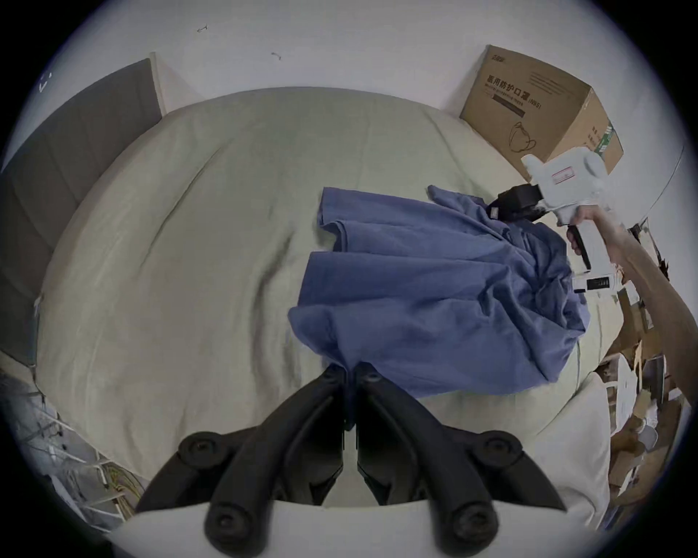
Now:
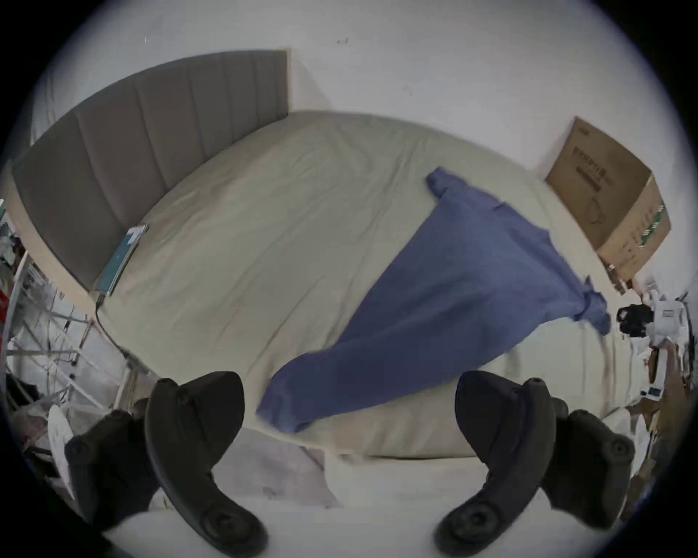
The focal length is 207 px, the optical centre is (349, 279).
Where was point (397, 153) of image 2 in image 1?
[234, 127]
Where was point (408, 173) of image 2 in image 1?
[229, 148]
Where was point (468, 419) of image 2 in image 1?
on the gripper
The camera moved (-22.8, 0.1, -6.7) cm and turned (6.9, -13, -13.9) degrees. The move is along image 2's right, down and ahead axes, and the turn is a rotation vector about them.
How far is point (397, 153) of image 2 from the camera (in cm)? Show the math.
Match in image 1: (234, 127)
Lens distortion: too large to triangulate
Estimated depth ≈ 49.8 cm
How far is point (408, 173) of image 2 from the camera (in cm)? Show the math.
Match in image 1: (229, 148)
Lens distortion: too large to triangulate
Estimated depth ≈ 42.7 cm
